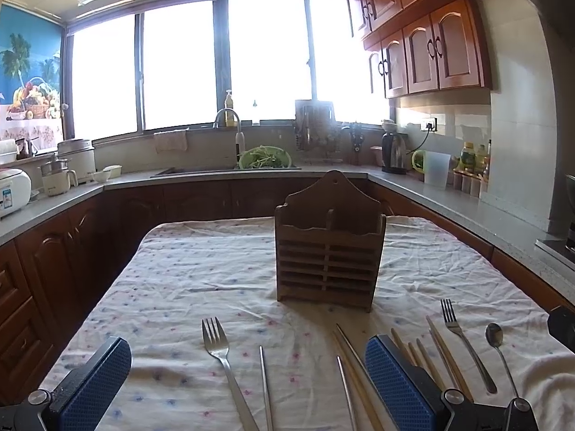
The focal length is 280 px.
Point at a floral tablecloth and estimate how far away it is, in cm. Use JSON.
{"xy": [186, 276], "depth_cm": 49.6}
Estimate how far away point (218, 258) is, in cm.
56.5
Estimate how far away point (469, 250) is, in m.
0.529
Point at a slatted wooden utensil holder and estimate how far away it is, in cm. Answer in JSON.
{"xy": [330, 248], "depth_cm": 36.1}
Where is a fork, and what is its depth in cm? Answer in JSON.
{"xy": [230, 379], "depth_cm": 27.5}
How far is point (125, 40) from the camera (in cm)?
163.8
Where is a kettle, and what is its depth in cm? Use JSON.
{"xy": [393, 152], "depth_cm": 132.9}
